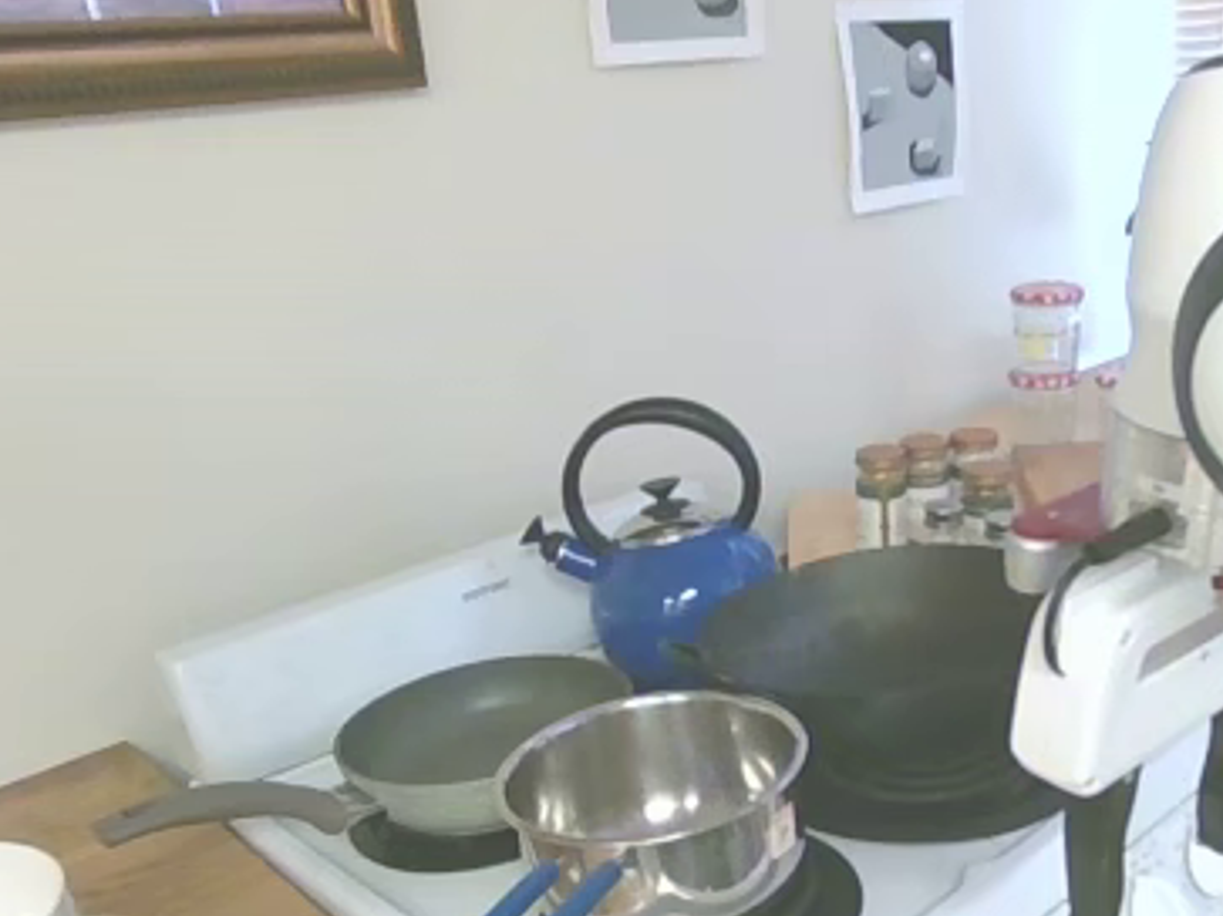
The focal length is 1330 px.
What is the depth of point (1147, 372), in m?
0.49
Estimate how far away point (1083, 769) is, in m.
0.48
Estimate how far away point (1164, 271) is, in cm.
46.4
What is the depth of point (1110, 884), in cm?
55.1
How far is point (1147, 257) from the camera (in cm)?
47.1
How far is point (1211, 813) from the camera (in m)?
0.62
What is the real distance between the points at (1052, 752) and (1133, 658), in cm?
4.5
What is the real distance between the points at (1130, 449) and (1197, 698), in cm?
10.6
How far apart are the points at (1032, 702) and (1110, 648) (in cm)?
3.8
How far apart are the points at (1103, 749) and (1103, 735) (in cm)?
0.6
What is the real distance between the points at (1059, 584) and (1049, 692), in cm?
4.4
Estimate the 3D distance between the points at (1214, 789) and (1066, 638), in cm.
18.6
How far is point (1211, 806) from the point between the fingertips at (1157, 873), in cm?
4.4
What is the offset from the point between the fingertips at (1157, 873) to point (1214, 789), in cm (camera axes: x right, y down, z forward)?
3.0, -3.6, 1.3
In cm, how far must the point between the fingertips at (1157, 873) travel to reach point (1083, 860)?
6.0
